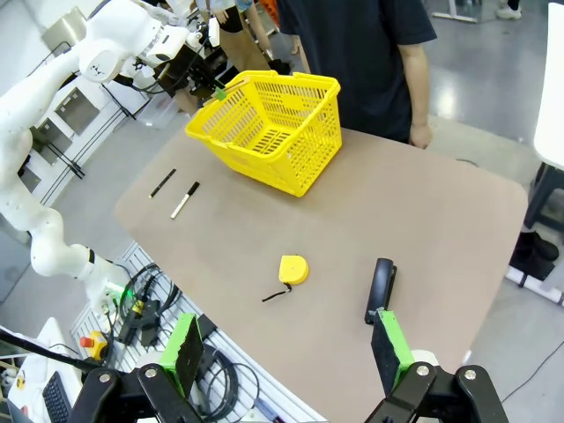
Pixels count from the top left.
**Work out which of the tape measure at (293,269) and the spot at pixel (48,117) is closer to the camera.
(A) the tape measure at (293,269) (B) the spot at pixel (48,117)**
(A) the tape measure at (293,269)

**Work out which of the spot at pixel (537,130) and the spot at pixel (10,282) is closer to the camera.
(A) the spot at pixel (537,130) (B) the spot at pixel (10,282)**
(A) the spot at pixel (537,130)

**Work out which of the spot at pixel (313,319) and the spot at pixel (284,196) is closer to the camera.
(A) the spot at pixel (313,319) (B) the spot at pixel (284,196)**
(A) the spot at pixel (313,319)

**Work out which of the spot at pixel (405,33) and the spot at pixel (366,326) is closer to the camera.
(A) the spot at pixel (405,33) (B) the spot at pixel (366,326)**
(B) the spot at pixel (366,326)

